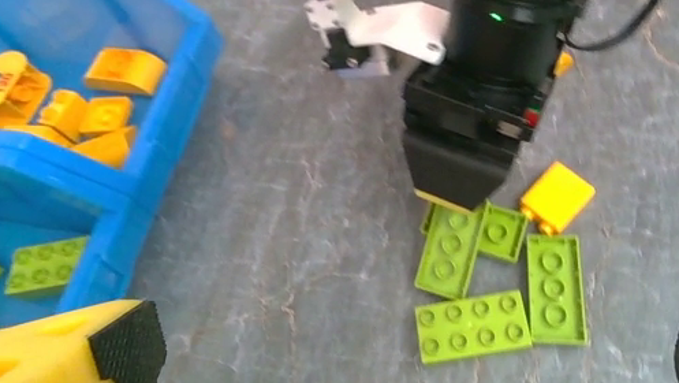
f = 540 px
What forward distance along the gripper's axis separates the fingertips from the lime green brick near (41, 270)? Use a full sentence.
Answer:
The fingertips would come level with the lime green brick near (41, 270) after a forward move of 20.5 centimeters.
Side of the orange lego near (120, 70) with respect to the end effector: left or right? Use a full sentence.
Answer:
To reach the orange lego near (120, 70), the hand has to go left.
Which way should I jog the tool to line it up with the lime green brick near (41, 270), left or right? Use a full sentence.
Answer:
In this image, the lime green brick near (41, 270) sits on the gripper's left.
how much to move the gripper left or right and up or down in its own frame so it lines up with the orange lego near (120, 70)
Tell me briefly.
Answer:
Move 24.6 centimeters to the left and 7.7 centimeters down.
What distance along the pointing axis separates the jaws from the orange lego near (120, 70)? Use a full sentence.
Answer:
The forward distance from the fingertips along the tool axis to the orange lego near (120, 70) is 34.2 centimeters.
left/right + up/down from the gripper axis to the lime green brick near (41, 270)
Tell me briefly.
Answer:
It's 25.2 centimeters to the left and 16.8 centimeters down.
